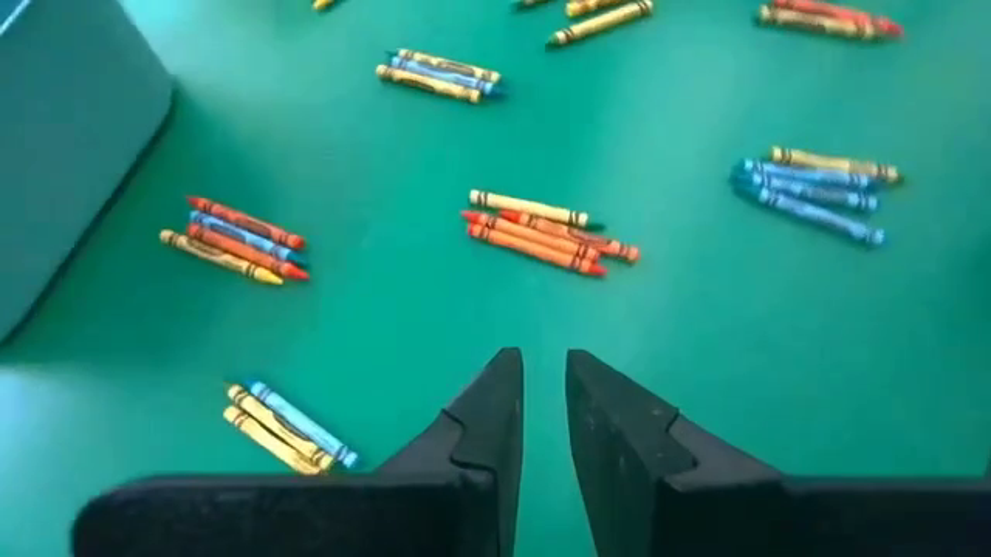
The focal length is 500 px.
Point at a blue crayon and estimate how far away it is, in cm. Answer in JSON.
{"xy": [267, 395], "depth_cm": 29.7}
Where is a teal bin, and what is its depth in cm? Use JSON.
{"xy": [84, 76], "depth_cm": 28.9}
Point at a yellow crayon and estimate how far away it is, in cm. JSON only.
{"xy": [174, 239], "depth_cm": 33.1}
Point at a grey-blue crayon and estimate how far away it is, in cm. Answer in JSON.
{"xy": [816, 177], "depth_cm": 32.5}
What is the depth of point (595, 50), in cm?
36.9
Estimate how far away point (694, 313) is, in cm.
30.7
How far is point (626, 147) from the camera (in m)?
0.343
